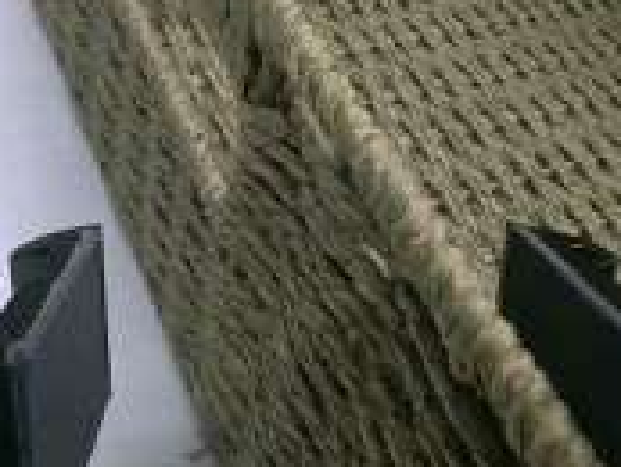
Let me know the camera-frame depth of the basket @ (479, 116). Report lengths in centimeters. 28.0cm
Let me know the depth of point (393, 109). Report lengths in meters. 0.277m
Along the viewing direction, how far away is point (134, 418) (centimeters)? 20.0cm
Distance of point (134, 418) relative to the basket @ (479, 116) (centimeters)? 15.9cm
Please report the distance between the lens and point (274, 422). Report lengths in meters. 0.154m
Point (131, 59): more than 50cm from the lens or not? Nope
